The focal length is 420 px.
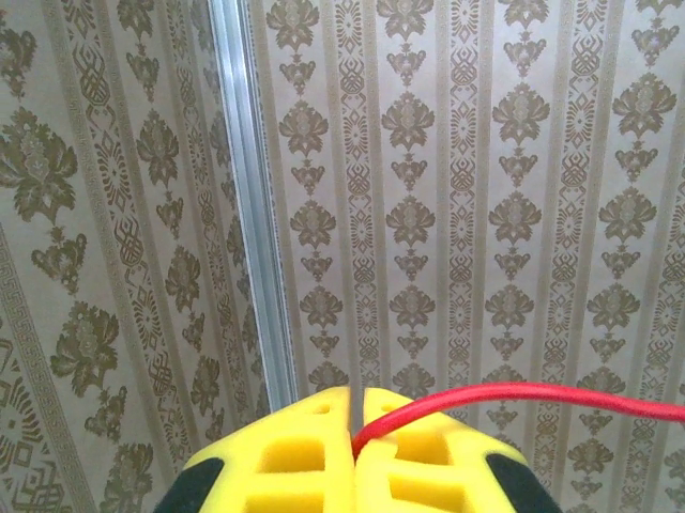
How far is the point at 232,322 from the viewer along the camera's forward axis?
1.850 feet

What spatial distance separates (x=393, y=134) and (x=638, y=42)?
0.300m

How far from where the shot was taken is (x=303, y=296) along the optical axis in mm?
659

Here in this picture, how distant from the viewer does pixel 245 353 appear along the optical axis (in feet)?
1.974

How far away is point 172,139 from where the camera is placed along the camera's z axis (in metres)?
0.430

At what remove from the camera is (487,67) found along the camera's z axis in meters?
0.513

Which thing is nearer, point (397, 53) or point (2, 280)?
point (2, 280)

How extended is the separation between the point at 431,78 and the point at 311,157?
188 mm

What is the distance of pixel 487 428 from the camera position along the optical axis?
68.7 cm

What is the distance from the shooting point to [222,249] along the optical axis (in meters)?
0.535

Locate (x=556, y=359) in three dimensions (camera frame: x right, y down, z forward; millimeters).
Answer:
(318, 156, 628)

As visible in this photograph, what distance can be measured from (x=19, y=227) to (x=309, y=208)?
0.383 metres

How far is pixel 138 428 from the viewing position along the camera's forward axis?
1.223ft

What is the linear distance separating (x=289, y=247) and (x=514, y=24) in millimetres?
415

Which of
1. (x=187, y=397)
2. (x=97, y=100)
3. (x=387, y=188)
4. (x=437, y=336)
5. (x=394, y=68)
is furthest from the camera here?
(x=437, y=336)

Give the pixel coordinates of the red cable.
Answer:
[535,395]

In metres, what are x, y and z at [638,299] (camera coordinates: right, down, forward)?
(0.410, 0.060, 0.578)

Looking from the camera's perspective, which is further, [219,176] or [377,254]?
[377,254]
